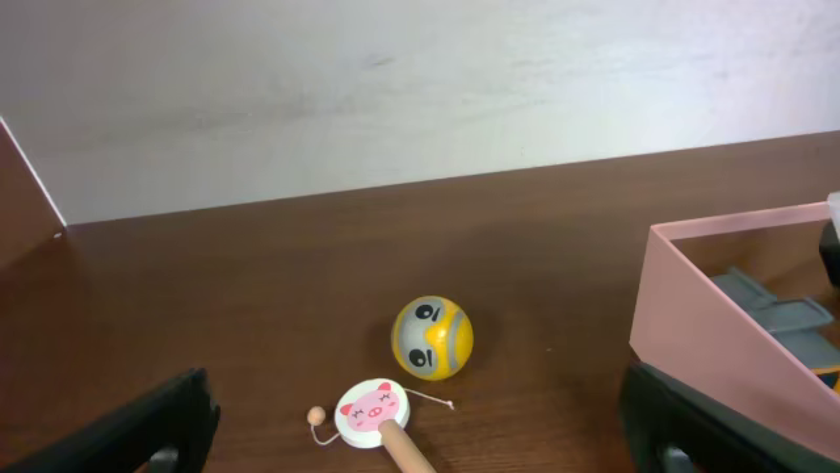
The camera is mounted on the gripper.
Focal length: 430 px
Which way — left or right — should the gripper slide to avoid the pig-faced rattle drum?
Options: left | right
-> right
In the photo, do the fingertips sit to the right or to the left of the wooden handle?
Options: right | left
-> right
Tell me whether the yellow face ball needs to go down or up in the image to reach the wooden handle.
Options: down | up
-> down
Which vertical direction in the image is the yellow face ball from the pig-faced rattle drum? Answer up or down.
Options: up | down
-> up
